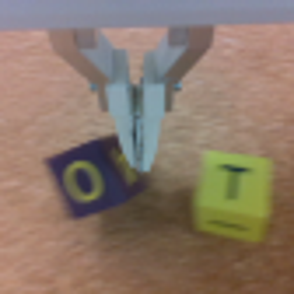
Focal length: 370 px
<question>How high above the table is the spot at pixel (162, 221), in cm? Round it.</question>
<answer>0 cm</answer>
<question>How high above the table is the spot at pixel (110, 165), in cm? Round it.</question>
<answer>5 cm</answer>
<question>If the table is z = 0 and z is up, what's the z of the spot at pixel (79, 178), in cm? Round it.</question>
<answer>5 cm</answer>
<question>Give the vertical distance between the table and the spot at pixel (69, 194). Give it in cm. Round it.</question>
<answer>4 cm</answer>
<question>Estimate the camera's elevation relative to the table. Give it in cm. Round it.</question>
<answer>20 cm</answer>
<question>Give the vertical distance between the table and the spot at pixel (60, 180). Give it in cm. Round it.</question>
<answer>4 cm</answer>
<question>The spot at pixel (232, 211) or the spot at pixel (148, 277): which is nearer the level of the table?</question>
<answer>the spot at pixel (148, 277)</answer>
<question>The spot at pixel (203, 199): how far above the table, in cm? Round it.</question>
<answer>4 cm</answer>
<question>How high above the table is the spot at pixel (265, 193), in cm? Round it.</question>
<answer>3 cm</answer>
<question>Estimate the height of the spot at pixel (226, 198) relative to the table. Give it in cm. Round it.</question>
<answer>3 cm</answer>
